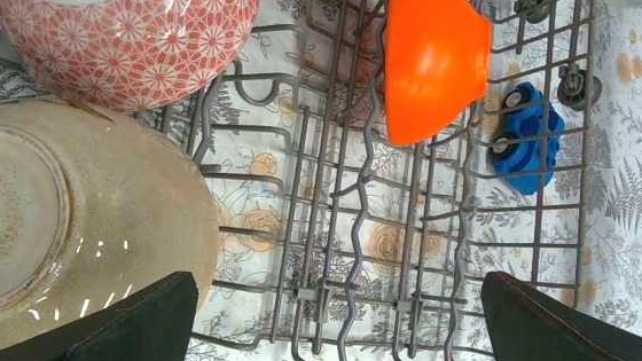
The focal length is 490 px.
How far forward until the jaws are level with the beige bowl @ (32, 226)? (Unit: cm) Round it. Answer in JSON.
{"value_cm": 1}

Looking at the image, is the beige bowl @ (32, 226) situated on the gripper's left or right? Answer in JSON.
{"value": "left"}

